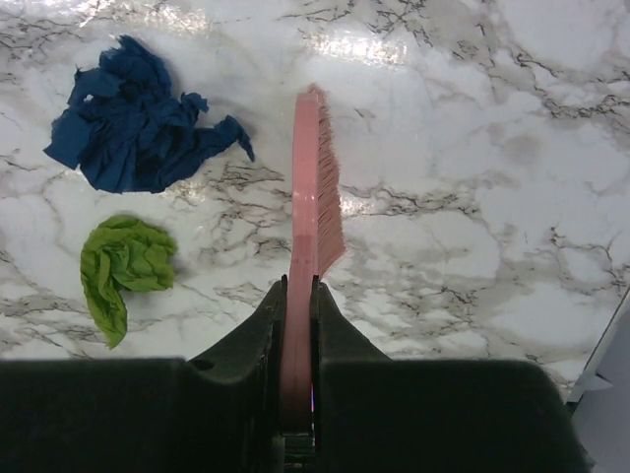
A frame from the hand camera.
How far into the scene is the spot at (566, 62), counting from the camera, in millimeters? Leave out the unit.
243

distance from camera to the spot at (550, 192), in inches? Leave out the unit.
10.9

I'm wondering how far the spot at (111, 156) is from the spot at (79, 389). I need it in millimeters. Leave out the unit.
223

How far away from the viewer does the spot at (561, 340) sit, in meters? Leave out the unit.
0.335

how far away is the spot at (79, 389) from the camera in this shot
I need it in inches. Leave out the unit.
1.4

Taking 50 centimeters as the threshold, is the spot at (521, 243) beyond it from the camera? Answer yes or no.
no

